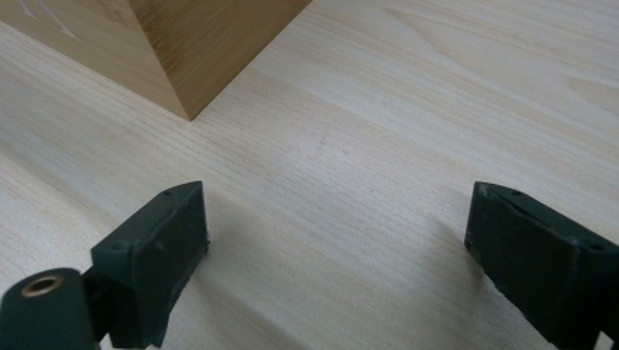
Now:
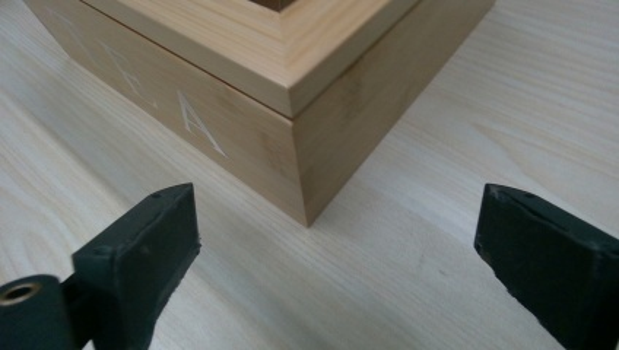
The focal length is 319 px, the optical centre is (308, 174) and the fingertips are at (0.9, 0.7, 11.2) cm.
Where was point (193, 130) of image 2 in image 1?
[34, 13]
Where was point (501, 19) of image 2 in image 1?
out of view
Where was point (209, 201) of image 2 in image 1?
[70, 104]
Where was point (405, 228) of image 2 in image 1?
[305, 112]
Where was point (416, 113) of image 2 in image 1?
[323, 3]
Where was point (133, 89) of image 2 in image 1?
out of view
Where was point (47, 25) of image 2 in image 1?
out of view
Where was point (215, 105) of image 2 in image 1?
out of view
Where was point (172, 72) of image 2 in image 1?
out of view
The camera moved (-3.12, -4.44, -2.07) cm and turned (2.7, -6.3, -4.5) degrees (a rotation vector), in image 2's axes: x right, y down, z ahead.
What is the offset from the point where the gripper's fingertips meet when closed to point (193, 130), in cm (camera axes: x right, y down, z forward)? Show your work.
Match in image 1: (34, 13)
Lens distortion: small
Corrected for the turn = (34, 13) rotated by (-2.7, 6.3, 4.5) degrees = (106, 26)
Disparity in y = 26 - 130 = -104 px
Pixels from centre = 26 - 174 = -148 px
Depth = (focal length × move down - pixels from centre × move ahead) / disparity = (319 × (-4.44) - (-148) × (-2.07)) / (-104) = (-1416.36 - 306.36) / (-104) = -1722.72 / (-104) = 16.6 cm
Right of the camera = (x - centre x) × depth / focal length = (193 - 308) × 16.6 / 319 = -6.0 cm
Down from the camera = (y - centre y) × depth / focal length = (130 - 174) × 16.6 / 319 = -2.3 cm
From the fingertips = (right, down, depth) - fingertips = (-6.0, -2.3, 16.6) - (0.9, 0.7, 11.2) = (-6.9, -3.0, 5.4) cm
Between the fingers? no
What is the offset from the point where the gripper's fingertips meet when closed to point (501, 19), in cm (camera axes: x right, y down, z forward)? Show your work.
Match in image 1: out of view, so can't triangulate
Depth ≈ 23.1 cm
Right of the camera ≈ 14.1 cm
Down from the camera ≈ -11.4 cm
From the fingertips = (right, down, depth) - fingertips = (14.1, -11.4, 23.1) - (0.9, 0.7, 11.2) = (13.2, -12.1, 11.9) cm
Between the fingers? no
